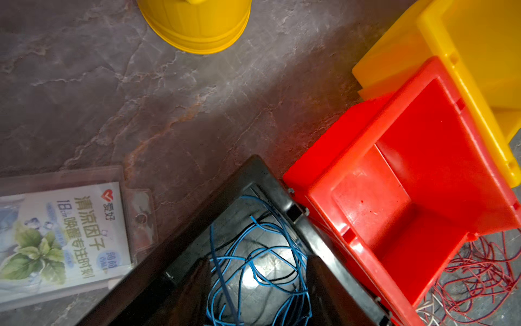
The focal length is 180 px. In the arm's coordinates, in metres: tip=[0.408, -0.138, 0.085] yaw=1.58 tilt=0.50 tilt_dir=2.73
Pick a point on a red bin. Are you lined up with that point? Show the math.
Red bin: pixel (399, 184)
Where the gripper would land: (241, 221)
Offset right in the image ≈ 0.176 m
Offset up in the image ≈ 0.024 m
Image right, in the arm's axes = (cos(yaw), sin(yaw)) = (cos(1.58), sin(1.58)) = (-0.009, 1.000)
Image up, in the arm's axes = (-sin(yaw), cos(yaw)) = (-1.000, -0.009)
Move = offset right · image right + offset up · image up = 0.176 · (-0.009, 1.000) + 0.024 · (-1.000, -0.009) = (-0.026, 0.176) m
Goal = tip + move = (0.408, -0.138) + (-0.026, 0.176) = (0.382, 0.038) m
Distance to move = √((-0.026)² + 0.176²) = 0.178 m
Lined up (within 0.02 m)? 0.178 ≥ 0.02, so no
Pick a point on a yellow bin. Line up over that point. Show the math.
Yellow bin: pixel (469, 32)
Where the gripper would land: (241, 221)
Offset right in the image ≈ 0.218 m
Offset up in the image ≈ 0.164 m
Image right, in the arm's axes = (cos(yaw), sin(yaw)) = (cos(1.58), sin(1.58)) = (-0.009, 1.000)
Image up, in the arm's axes = (-sin(yaw), cos(yaw)) = (-1.000, -0.009)
Move = offset right · image right + offset up · image up = 0.218 · (-0.009, 1.000) + 0.164 · (-1.000, -0.009) = (-0.166, 0.217) m
Goal = tip + move = (0.408, -0.138) + (-0.166, 0.217) = (0.242, 0.079) m
Distance to move = √((-0.166)² + 0.217²) = 0.273 m
Lined up to begin with (within 0.02 m)? 0.273 ≥ 0.02, so no
